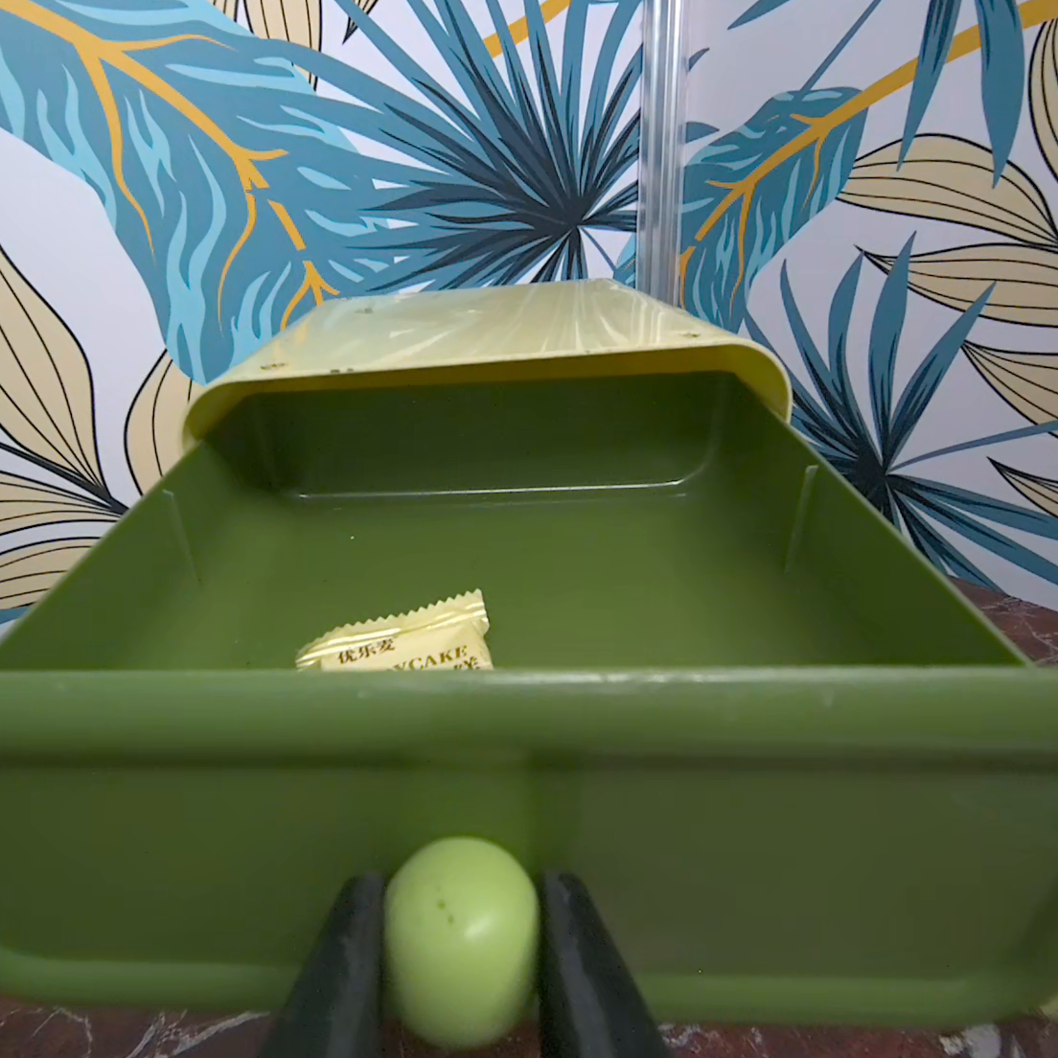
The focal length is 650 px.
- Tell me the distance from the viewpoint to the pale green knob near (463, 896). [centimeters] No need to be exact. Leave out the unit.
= 8
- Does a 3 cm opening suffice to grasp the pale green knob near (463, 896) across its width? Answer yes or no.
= yes
